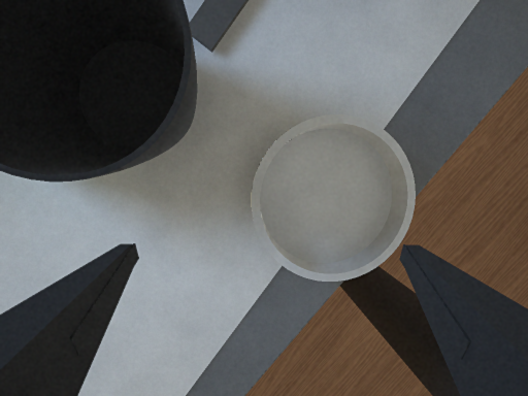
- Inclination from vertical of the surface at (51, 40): 7 deg
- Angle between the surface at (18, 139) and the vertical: 5 deg
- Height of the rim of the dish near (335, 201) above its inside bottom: 0.014 m
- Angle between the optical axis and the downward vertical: 9 deg
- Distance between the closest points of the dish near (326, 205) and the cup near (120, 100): 0.039 m
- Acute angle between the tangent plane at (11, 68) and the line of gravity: 7 deg
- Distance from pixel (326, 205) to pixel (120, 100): 0.125 m
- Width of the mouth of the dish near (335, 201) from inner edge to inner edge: 0.082 m
